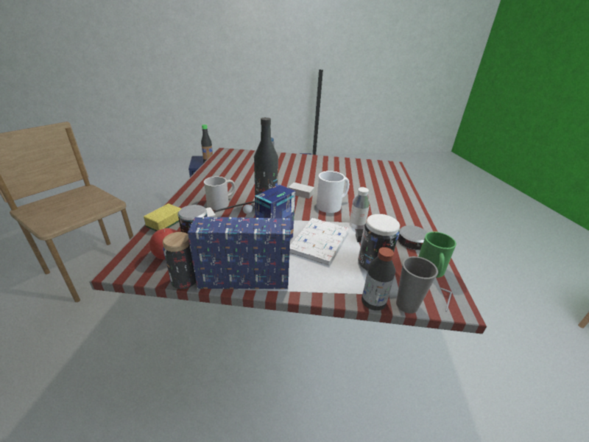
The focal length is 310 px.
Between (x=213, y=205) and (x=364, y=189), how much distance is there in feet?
1.61

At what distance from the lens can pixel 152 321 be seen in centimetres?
162.8

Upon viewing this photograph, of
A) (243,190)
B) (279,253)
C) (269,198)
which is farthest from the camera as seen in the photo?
(243,190)

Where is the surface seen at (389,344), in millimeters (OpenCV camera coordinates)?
(487, 634, 1570)

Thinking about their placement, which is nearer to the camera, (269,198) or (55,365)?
(269,198)

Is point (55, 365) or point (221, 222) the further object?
point (55, 365)

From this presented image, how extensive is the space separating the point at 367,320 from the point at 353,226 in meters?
0.34

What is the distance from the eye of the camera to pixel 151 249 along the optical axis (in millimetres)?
766

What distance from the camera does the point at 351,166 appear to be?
1.41m

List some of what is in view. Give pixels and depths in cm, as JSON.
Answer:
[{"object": "mug", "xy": [330, 191], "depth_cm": 99.7}, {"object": "book", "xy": [319, 241], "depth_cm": 87.1}, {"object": "bottle", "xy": [265, 160], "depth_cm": 91.7}, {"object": "jar", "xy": [377, 237], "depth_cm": 72.9}]

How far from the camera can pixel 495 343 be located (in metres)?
1.60

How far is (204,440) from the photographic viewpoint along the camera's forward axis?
1173mm

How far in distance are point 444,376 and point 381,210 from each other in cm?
94.0

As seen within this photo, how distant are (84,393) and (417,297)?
57.04 inches

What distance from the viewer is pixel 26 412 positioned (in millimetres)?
1232

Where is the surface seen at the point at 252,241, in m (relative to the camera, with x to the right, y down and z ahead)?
(-0.090, 0.045, 0.649)

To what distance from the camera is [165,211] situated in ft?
3.05

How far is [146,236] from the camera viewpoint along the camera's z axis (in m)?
0.89
